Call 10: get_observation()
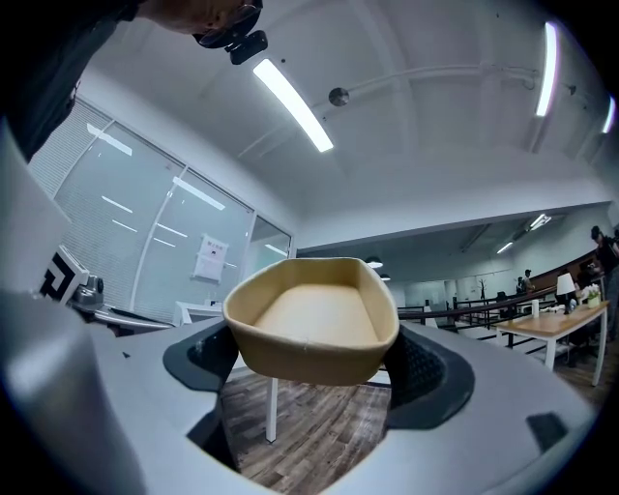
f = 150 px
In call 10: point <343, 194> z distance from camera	267 centimeters
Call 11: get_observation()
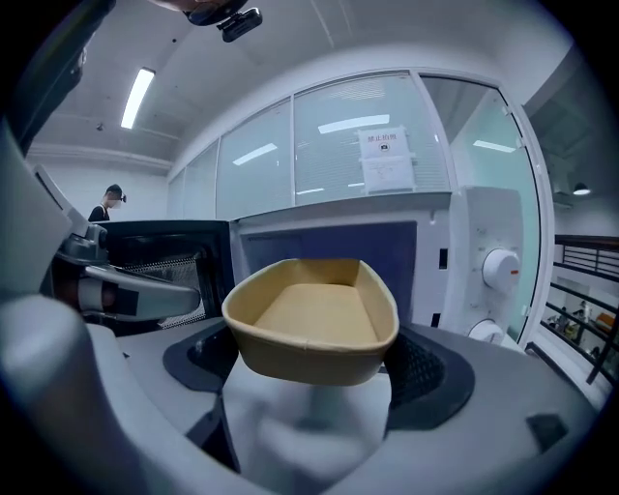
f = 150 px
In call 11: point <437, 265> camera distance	13 centimeters
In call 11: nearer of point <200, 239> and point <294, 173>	point <200, 239>
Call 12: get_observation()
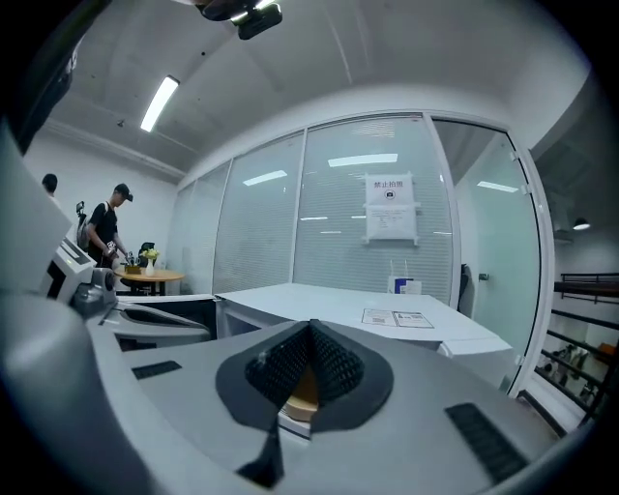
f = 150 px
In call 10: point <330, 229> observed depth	255 centimeters
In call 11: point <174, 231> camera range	17 centimeters
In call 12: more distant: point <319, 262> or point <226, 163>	point <226, 163>
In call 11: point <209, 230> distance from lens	22 centimeters
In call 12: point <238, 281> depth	132 centimeters
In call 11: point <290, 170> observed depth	108 centimeters
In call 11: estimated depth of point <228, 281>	25 centimeters
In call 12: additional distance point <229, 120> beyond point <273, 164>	54 centimeters
